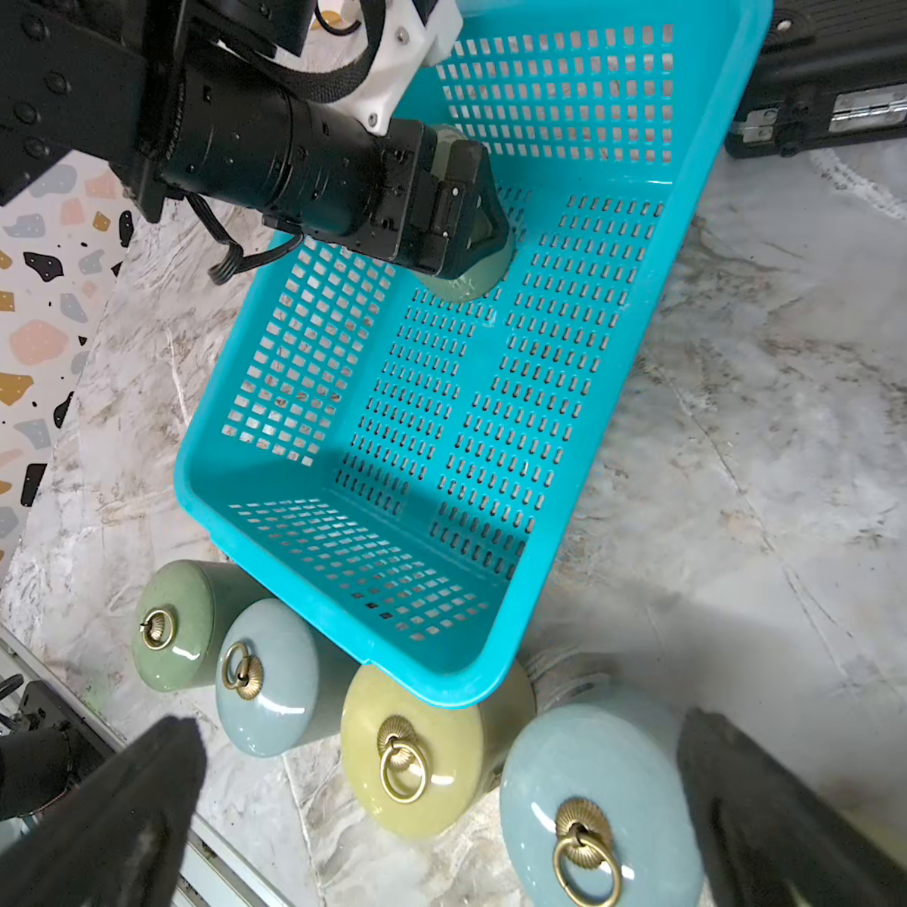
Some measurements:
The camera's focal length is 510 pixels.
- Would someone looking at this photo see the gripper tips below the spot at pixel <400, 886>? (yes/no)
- no
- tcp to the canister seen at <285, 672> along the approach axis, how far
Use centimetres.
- ~13.8 centimetres
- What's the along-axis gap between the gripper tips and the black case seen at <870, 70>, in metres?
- ~0.243 metres
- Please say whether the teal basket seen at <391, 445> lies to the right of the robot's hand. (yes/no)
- no
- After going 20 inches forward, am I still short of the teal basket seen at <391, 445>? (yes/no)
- no
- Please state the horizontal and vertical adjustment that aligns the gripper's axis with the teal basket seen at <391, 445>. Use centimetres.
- 4.3 centimetres to the left, 8.4 centimetres down
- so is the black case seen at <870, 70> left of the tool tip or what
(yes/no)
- no
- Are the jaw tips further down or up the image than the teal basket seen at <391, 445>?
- down
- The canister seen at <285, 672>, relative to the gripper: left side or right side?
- left
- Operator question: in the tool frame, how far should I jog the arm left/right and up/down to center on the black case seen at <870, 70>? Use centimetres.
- 21.0 centimetres to the right, 13.3 centimetres up
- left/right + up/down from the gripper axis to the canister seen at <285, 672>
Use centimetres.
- 8.9 centimetres to the left, 14.1 centimetres down
